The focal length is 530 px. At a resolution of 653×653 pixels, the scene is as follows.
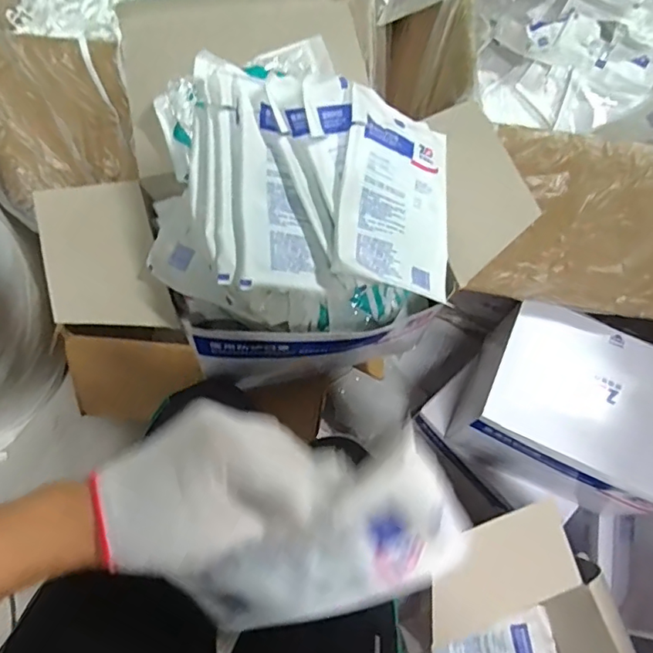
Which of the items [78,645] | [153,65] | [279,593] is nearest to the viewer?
[279,593]

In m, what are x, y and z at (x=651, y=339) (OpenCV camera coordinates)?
(0.469, 0.018, 0.770)

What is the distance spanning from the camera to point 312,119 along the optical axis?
44.1cm

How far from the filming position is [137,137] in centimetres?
56.5

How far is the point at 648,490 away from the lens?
2.120 ft

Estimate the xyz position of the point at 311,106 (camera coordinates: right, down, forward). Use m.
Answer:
(-0.012, -0.182, 0.441)

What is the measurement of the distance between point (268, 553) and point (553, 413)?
0.47 metres

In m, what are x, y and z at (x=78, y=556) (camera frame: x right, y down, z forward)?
(-0.121, 0.113, 0.261)

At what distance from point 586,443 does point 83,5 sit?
82.1 centimetres

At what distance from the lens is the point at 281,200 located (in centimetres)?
44.8

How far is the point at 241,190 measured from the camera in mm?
430

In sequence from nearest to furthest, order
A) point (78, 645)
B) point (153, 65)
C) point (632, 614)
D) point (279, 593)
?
point (279, 593) → point (78, 645) → point (153, 65) → point (632, 614)

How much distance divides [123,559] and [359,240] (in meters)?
0.30

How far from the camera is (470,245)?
1.696 feet

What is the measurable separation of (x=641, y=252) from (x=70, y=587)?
691 millimetres

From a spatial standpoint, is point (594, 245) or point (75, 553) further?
point (594, 245)

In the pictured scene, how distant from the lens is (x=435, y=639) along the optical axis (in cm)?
57.5

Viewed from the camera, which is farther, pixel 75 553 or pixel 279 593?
pixel 279 593

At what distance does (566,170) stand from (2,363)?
735mm

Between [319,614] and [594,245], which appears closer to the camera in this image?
[319,614]

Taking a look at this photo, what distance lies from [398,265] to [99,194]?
0.30 m

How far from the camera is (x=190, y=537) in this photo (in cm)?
27.3

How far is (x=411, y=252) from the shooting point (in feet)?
1.59
